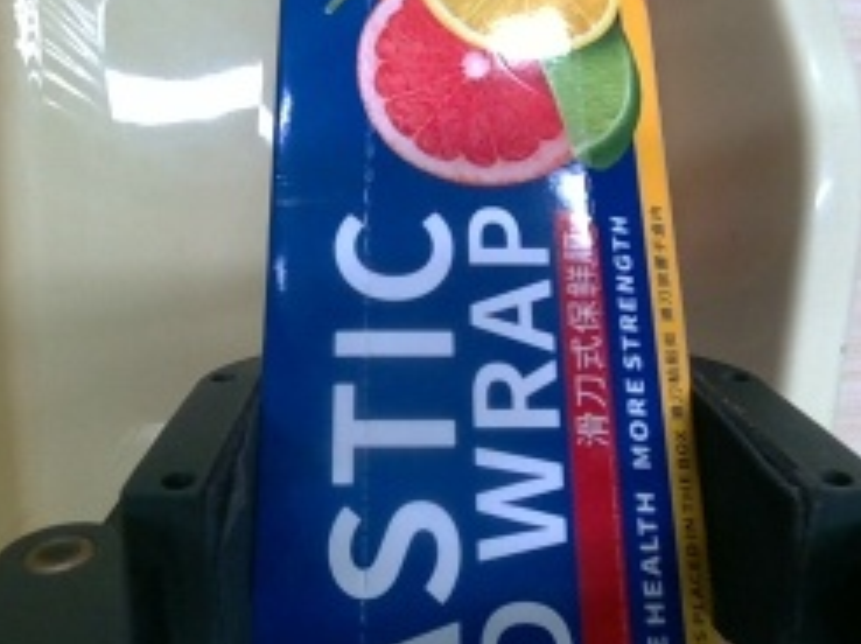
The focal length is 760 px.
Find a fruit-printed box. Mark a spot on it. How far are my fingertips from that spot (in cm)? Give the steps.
Where the fingertips would meet: pixel (464, 414), depth ≈ 11.4 cm
Fruit-printed box: pixel (484, 642), depth ≈ 8.1 cm
Ahead = object depth - fingertip depth = 8.1 - 11.4 = -3.3 cm
Right of the fingertips ≈ 0.0 cm
Down from the fingertips ≈ 2.2 cm
Distance = √(ahead² + right² + down²) = √((-3.3)² + 0.0² + 2.2²) = 4.0 cm
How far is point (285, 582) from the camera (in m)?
0.082
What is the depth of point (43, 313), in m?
0.225
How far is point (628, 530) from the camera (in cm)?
8.4
